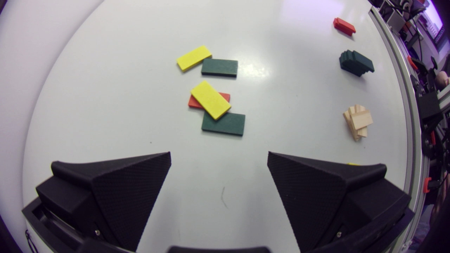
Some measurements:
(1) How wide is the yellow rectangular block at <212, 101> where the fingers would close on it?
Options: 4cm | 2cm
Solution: 2cm
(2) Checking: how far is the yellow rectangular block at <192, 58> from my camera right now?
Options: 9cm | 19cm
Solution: 19cm
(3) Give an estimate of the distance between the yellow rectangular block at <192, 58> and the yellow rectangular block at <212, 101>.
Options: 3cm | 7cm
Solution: 7cm
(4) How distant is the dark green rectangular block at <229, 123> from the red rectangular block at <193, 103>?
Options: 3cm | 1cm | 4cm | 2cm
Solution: 4cm
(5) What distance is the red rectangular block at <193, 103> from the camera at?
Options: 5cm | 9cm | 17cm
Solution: 17cm
